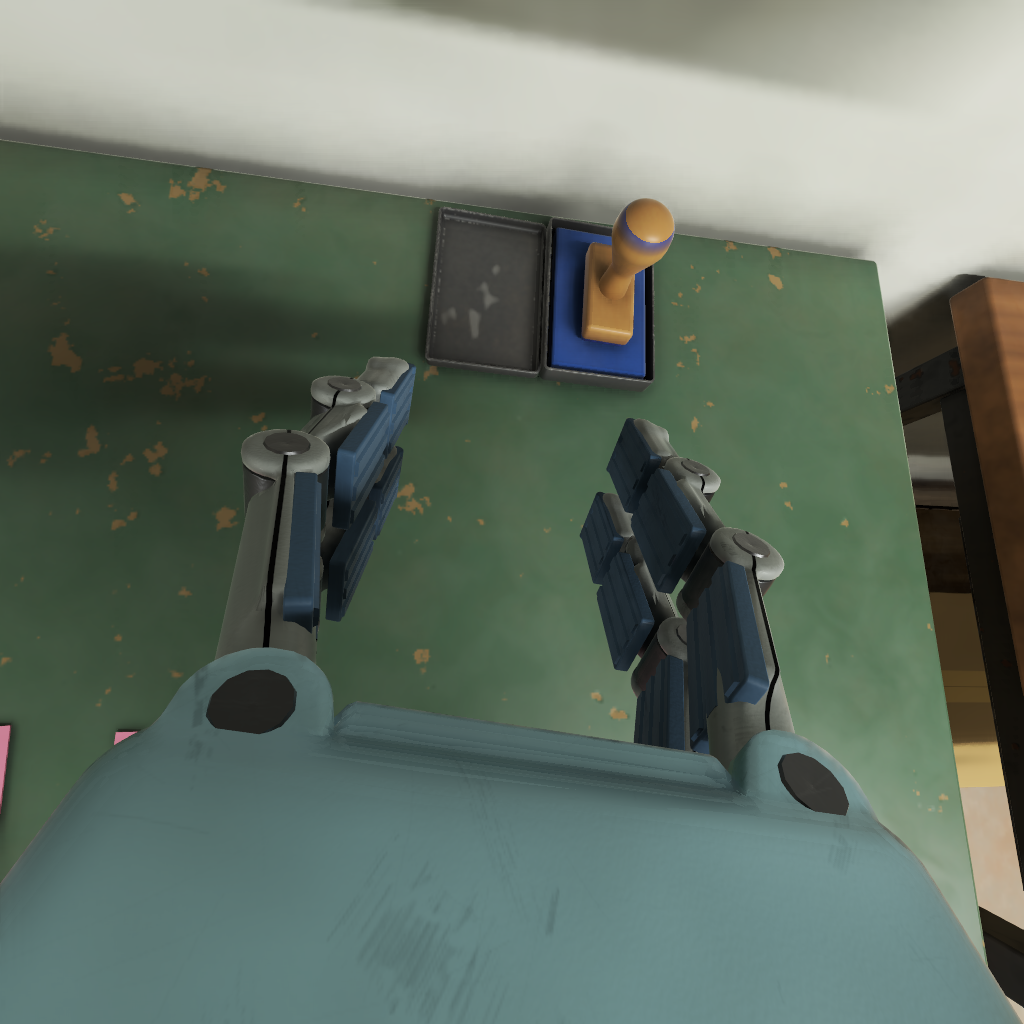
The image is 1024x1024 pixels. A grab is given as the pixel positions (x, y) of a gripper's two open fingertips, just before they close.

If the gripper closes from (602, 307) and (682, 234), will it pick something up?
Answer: Yes

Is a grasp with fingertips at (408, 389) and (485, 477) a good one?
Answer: No

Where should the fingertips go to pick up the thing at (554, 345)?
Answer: [[582, 212], [669, 306]]

